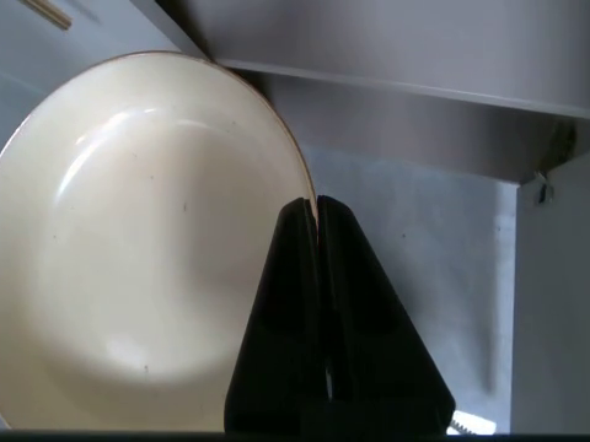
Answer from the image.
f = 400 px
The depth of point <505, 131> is 57 cm.
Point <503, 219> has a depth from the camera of 64 cm.
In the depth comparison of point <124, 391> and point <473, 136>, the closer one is point <124, 391>.
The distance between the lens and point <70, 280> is 18 cm.
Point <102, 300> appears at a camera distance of 17 cm.
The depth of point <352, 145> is 64 cm.
